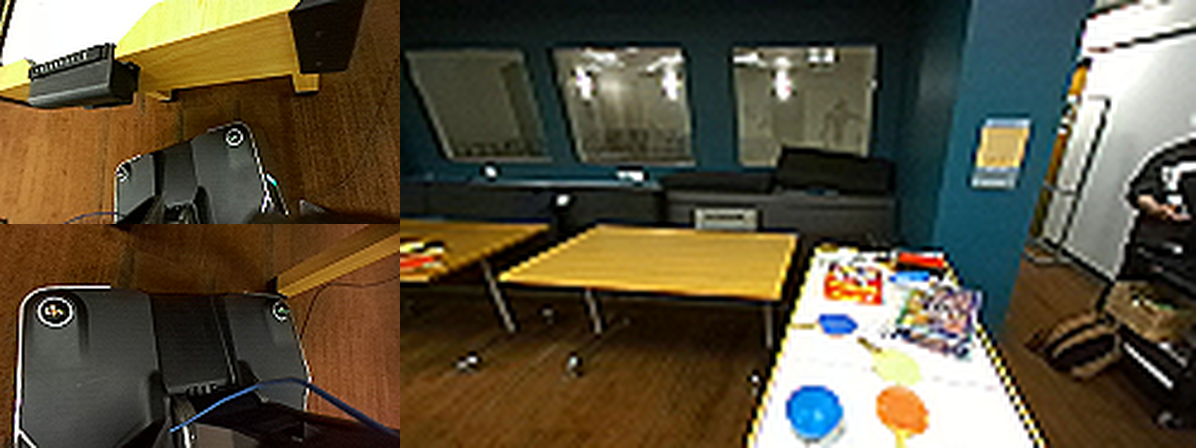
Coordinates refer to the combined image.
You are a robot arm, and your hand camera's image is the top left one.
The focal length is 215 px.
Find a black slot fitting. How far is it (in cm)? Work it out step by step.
Pixel: (77, 75)
Edges: (83, 51), (83, 103)
Apparent size = 103 - 51 = 52 px
Actual size ≈ 7.9 cm
Depth = focal length × actual size / apparent size = 215 × 7.9 / 52 = 32.7 cm
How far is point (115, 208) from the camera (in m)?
0.904
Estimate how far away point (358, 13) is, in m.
0.172
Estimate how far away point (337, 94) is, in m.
0.845
